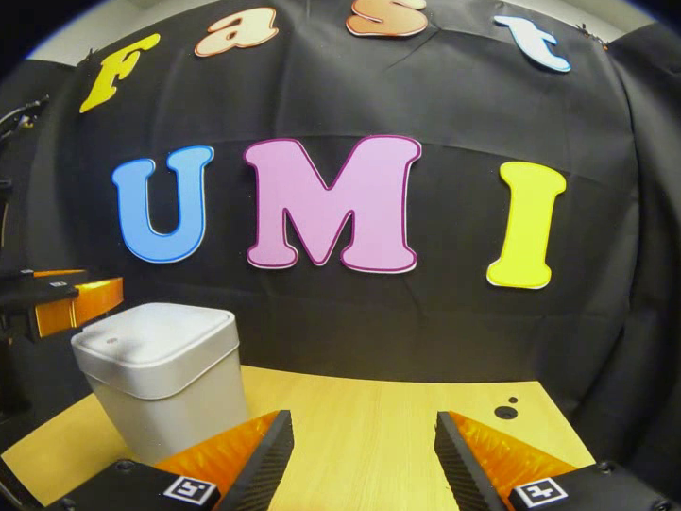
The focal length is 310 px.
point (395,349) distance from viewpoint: 61.6 centimetres
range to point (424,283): 55.9 centimetres
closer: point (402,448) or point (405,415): Point (402,448)
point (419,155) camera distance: 51.1 centimetres
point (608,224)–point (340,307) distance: 65.5 centimetres
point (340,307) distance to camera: 60.0 centimetres
